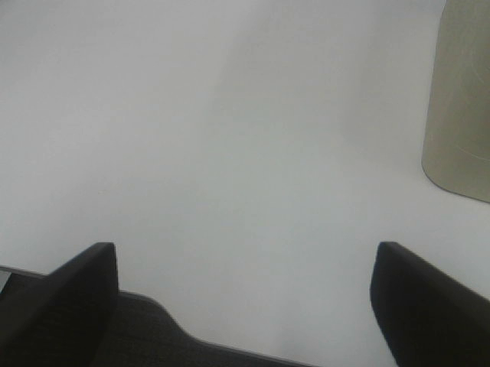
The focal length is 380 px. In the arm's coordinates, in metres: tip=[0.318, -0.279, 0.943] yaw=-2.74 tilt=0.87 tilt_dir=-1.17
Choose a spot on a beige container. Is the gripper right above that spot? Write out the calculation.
Beige container: pixel (459, 100)
Where the gripper would land: (238, 341)
Offset right in the image ≈ 0.190 m
Offset up in the image ≈ 0.183 m
Image right, in the arm's axes = (cos(yaw), sin(yaw)) = (cos(-2.74), sin(-2.74)) = (-0.920, -0.391)
Image up, in the arm's axes = (-sin(yaw), cos(yaw)) = (0.391, -0.920)
Move = offset right × image right + offset up × image up = 0.190 × (-0.920, -0.391) + 0.183 × (0.391, -0.920) = (-0.103, -0.243) m
Target = tip + move = (0.318, -0.279) + (-0.103, -0.243) = (0.215, -0.522) m
Distance to move = √((-0.103)² + (-0.243)²) = 0.264 m
Lined up (within 0.02 m)? 0.264 ≥ 0.02, so no
